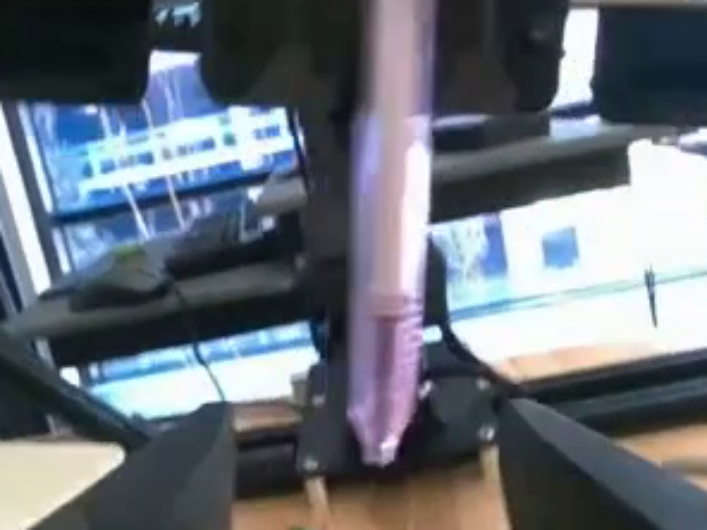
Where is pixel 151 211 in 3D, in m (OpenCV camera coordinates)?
(-0.931, -0.246, 3.524)

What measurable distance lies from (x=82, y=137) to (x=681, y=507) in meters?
3.676

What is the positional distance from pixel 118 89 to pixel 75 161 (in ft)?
11.788

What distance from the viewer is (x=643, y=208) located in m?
3.373

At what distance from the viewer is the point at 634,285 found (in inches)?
135.95

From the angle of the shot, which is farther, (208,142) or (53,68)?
(208,142)

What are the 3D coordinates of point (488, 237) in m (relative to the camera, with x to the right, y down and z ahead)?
(0.584, -0.117, 3.448)

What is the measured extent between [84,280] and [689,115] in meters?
0.921

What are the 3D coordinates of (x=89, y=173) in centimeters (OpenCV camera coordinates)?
(-121.2, -42.1, 349.5)

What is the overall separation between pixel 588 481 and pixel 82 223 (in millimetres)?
3655

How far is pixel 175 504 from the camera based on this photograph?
71 mm

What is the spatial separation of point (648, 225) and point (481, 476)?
313.0cm

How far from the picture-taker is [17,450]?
43.0 cm

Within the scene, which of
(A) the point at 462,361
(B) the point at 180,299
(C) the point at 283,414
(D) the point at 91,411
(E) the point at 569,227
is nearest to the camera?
(D) the point at 91,411

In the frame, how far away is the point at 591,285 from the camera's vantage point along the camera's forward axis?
3.453 m

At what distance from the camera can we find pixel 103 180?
11.496 feet

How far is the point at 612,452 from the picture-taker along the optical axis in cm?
8.8

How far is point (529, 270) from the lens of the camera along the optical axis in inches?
136.09

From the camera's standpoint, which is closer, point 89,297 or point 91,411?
point 91,411

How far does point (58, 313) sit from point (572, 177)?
59.3 centimetres

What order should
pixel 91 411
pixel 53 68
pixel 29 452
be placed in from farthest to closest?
pixel 91 411, pixel 29 452, pixel 53 68

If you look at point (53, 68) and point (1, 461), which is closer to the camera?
point (53, 68)

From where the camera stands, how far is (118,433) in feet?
1.538
